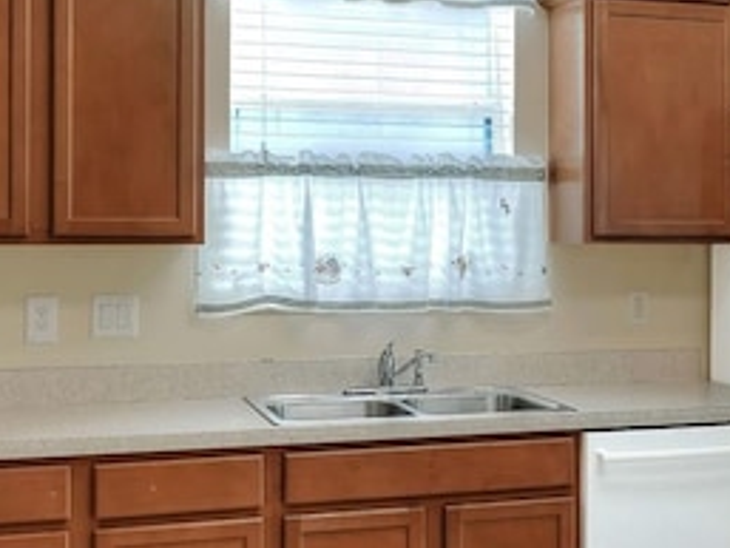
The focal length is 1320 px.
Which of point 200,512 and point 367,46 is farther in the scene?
point 367,46

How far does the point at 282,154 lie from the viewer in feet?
12.3

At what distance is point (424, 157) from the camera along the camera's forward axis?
386 centimetres

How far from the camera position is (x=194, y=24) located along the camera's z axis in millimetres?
3424

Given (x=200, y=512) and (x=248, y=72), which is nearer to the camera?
(x=200, y=512)

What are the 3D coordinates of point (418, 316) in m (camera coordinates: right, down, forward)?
(0.16, 0.13, 3.91)

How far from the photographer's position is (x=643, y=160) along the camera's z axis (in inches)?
147

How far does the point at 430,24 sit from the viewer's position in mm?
3901

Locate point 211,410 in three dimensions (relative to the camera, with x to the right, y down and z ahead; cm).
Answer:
(-40, 36, 349)

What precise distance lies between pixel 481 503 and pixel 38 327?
1.28 meters

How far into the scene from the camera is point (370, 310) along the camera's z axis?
385 centimetres

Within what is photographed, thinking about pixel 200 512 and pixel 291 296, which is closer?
pixel 200 512

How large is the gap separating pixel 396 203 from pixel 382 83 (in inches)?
13.8

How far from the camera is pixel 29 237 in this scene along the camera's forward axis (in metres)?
3.34

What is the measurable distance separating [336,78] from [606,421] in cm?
126

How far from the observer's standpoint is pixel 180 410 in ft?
11.5

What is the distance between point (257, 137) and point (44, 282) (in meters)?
0.70

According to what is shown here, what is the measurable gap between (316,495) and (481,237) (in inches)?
41.5

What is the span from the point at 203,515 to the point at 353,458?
0.38 meters

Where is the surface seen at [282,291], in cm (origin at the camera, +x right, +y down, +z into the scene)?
(-23, 5, 377)

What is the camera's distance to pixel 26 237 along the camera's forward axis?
3338mm
